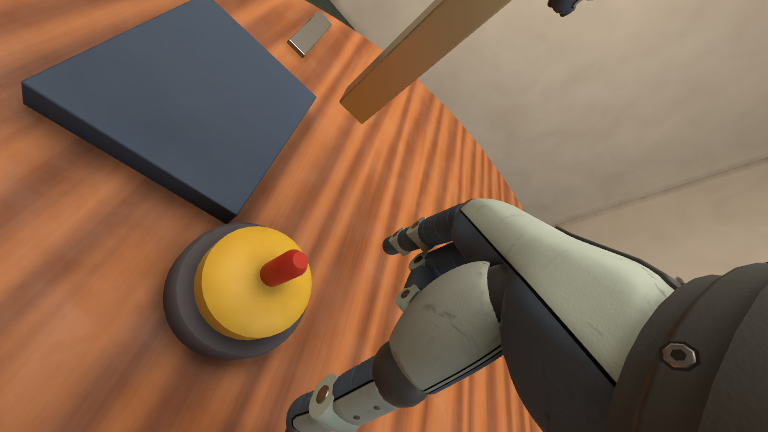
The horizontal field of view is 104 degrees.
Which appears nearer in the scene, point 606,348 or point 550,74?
point 606,348

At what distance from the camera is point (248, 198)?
287 millimetres

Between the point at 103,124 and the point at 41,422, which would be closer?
the point at 41,422

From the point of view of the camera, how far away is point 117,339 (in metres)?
0.207

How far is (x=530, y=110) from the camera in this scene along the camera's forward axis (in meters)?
2.415

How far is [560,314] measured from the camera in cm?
5.8

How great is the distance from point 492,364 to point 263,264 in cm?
46.9

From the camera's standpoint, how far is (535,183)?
9.664 ft

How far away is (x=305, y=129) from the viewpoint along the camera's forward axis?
1.344 ft

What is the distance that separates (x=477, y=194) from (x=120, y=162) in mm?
689

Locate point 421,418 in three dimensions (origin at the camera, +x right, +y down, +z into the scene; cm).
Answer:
(4.7, 25.2, 37.3)

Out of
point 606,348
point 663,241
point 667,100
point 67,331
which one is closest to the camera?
point 606,348

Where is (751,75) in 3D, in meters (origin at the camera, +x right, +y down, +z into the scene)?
(2.414, -0.923, 1.965)

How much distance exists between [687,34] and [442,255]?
2.796 m

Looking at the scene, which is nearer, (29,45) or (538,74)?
(29,45)

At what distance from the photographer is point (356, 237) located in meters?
0.405

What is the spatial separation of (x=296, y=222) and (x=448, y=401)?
0.324 m

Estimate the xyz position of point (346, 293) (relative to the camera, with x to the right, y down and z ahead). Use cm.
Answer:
(-4.5, 9.3, 36.0)

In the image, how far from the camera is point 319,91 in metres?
0.460

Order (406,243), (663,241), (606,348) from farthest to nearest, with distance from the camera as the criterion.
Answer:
(663,241) → (406,243) → (606,348)

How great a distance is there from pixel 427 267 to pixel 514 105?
2648 millimetres

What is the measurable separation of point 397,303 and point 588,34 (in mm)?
2582

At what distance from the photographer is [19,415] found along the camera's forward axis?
0.168 m
